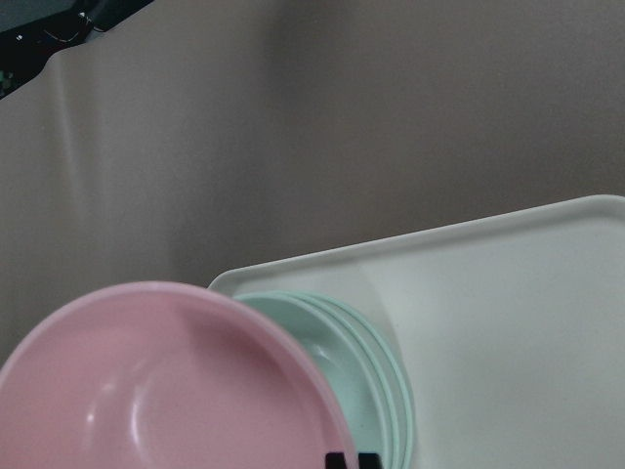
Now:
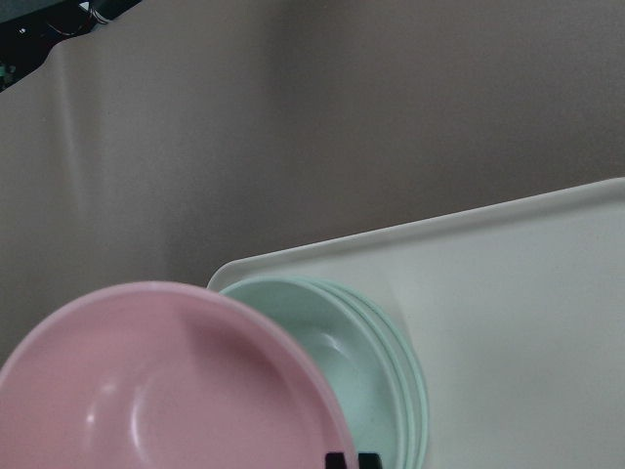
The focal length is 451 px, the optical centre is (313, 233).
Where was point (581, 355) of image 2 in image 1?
[560, 364]
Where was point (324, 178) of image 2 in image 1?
[316, 190]
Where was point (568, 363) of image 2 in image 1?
[548, 373]
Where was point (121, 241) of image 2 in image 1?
[121, 249]
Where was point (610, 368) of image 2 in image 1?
[588, 378]
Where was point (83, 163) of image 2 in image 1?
[82, 172]
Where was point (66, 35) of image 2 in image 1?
[64, 42]
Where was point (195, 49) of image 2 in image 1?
[191, 60]
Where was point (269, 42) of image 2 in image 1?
[262, 55]
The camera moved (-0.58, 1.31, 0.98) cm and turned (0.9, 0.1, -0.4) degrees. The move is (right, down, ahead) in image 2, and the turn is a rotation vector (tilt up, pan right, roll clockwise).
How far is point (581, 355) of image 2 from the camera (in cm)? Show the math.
Same point in image 1: (560, 364)
Lens distortion: small
Corrected for the turn = (560, 364) rotated by (-0.9, -0.1, 0.4) degrees = (559, 373)
Shift in x = 559 − 581 = -22 px
Pixels from centre = 559 − 313 = 246 px
Depth = (focal length × move right − pixels from centre × move ahead) / shift = (451 × (-0.58) − 246 × 0.98) / (-22) = (-261.58 − 241.08) / (-22) = -502.66 / (-22) = 22.8 cm
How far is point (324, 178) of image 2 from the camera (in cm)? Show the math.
Same point in image 1: (316, 190)
Lens distortion: small
Corrected for the turn = (316, 190) rotated by (-0.9, -0.1, 0.4) degrees = (315, 197)
Shift in y = 197 − 178 = 19 px
Pixels from centre = 197 − 233 = -36 px
Depth = (focal length × move down − pixels from centre × move ahead) / shift = (451 × 1.31 − (-36) × 0.98) / 19 = (590.81 − (-35.28)) / 19 = 626.09 / 19 = 33.0 cm
